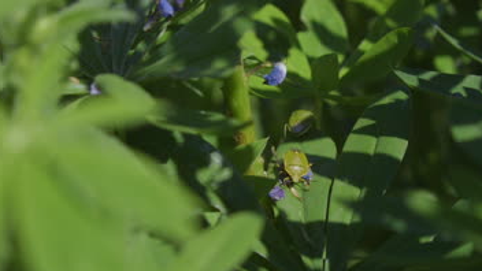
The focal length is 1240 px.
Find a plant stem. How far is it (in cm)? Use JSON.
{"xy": [240, 106], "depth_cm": 51.6}
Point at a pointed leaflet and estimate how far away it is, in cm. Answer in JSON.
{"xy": [364, 171], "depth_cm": 50.9}
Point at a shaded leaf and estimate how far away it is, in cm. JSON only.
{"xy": [208, 259], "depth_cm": 35.9}
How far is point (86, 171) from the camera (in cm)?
31.0
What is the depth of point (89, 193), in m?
0.308
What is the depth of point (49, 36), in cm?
36.3
